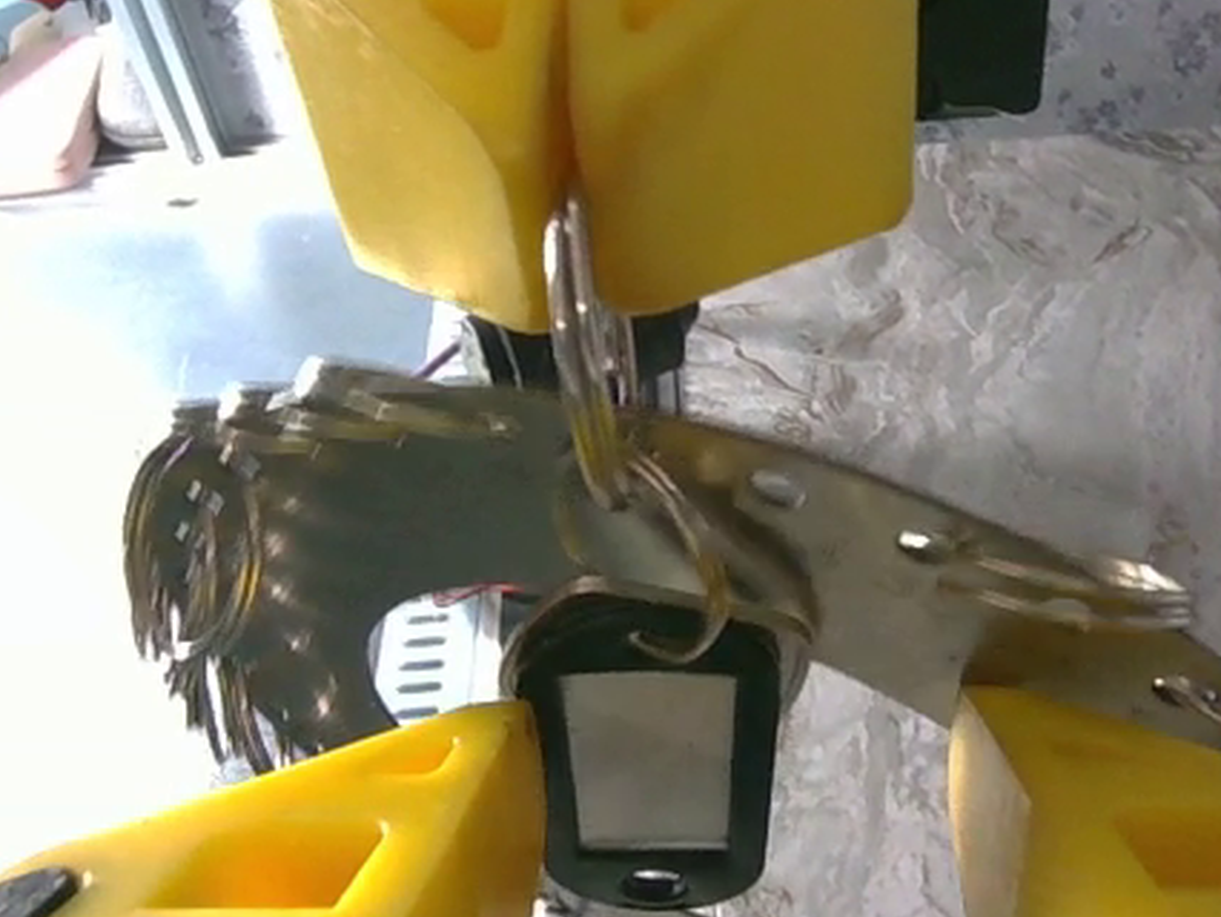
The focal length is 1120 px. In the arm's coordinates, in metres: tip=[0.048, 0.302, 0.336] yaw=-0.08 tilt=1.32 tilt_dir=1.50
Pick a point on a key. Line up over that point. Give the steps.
Key: pixel (649, 757)
Spot straight below the gripper: (747, 748)
Gap right in the image ≈ -0.008 m
Gap up in the image ≈ 0.000 m
Image right, in the arm's axes = (cos(yaw), sin(yaw)) = (cos(-0.08), sin(-0.08)) = (0.997, -0.080)
Image up, in the arm's axes = (-sin(yaw), cos(yaw)) = (0.080, 0.997)
Move = gap right * image right + gap up * image up = -0.008 * (0.997, -0.080) + 0.000 * (0.080, 0.997) = (-0.008, 0.001) m
Target = tip + move = (0.048, 0.302) + (-0.008, 0.001) = (0.040, 0.303) m
Length of the move = sqrt((-0.008)^2 + 0.001^2) = 0.008 m
Lined up already (within 0.02 m)? 0.008 < 0.02, so yes
